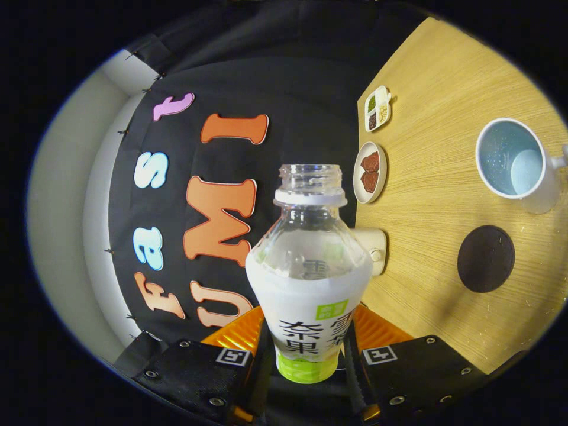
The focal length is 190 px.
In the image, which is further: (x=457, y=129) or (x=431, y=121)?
(x=431, y=121)

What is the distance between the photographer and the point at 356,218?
64.0cm

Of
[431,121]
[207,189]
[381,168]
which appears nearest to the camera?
[431,121]

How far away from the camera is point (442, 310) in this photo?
190 millimetres

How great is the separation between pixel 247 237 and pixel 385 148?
0.580m

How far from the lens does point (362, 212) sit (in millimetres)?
592

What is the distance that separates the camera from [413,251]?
0.312m

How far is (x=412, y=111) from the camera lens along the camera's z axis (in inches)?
13.13

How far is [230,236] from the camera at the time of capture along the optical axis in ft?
2.315

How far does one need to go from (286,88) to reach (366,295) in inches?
39.04

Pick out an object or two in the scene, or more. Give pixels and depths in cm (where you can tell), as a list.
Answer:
- cup (516, 163)
- desk (433, 177): 28.0 cm
- divided dish (378, 107): 48.1 cm
- small plate (370, 171): 54.2 cm
- dark round coaster (486, 258)
- bottle (307, 278): 7.3 cm

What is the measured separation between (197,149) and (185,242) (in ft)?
1.449

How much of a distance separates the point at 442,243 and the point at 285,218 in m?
0.303

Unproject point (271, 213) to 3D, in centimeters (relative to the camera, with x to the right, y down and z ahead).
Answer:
(-4.7, 0.1, 70.4)

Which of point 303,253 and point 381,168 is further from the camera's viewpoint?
point 381,168

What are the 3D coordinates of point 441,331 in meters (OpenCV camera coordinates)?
(0.243, 0.217, 0.172)

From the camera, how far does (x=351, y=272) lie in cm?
7.5

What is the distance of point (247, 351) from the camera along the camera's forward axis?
0.236 feet
